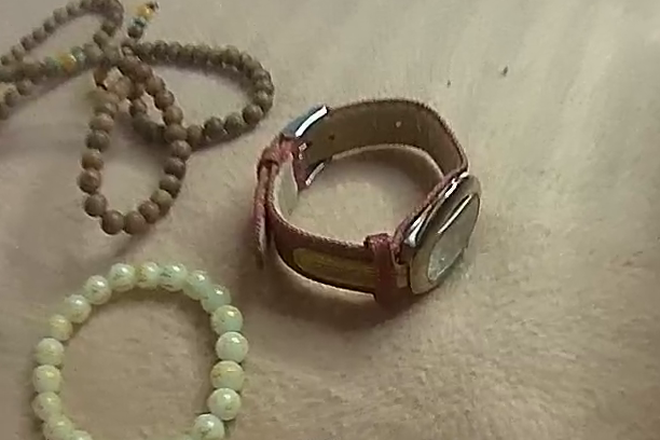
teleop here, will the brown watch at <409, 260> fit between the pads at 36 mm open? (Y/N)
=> N.
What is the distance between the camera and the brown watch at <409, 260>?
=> ~154 mm.
